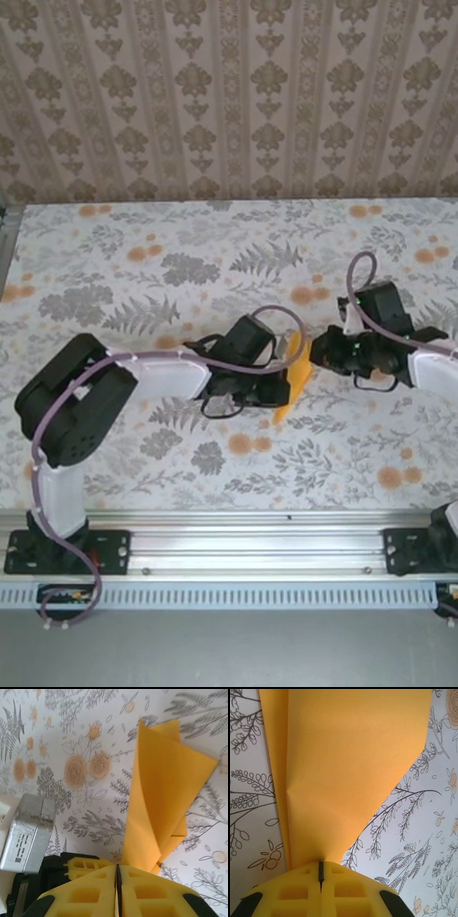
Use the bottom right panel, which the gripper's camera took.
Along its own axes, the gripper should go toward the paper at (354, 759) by 1.4 centimetres to the right and 5.4 centimetres up.
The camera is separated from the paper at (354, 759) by 8.0 centimetres.
